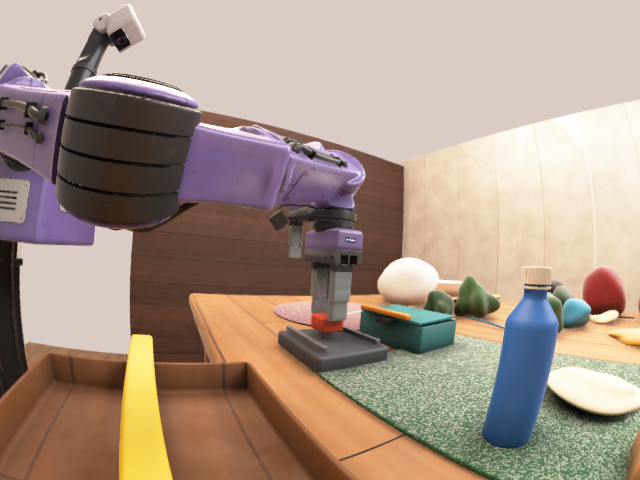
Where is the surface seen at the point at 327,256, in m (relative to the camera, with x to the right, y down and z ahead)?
(0.011, 0.023, 0.401)

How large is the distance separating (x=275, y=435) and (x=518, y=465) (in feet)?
0.619

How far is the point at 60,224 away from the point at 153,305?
1.211m

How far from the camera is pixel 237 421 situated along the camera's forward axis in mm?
198

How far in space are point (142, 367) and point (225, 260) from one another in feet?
4.791

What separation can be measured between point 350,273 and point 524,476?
337mm

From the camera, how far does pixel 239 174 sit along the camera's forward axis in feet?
0.637

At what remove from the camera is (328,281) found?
1.495 feet

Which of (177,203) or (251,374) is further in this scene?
(251,374)

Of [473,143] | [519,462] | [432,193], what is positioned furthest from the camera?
[432,193]

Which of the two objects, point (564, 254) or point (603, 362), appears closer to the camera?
point (603, 362)

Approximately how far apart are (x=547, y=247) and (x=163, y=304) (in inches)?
86.73

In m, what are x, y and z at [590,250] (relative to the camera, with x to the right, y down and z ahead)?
(1.426, 0.055, 1.001)

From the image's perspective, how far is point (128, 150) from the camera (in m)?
0.116

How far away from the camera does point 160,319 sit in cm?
138.0

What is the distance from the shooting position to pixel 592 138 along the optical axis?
967 millimetres

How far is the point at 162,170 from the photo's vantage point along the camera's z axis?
0.137 metres

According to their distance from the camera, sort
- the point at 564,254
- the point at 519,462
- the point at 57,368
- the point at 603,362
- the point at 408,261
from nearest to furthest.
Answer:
the point at 519,462, the point at 57,368, the point at 603,362, the point at 408,261, the point at 564,254

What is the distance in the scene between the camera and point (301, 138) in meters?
1.857

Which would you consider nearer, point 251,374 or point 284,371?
point 251,374

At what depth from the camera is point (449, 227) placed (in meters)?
1.893

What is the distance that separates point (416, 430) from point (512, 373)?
0.094 m

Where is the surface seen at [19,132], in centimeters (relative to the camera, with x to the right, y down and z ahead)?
(-23.8, -8.5, 11.9)
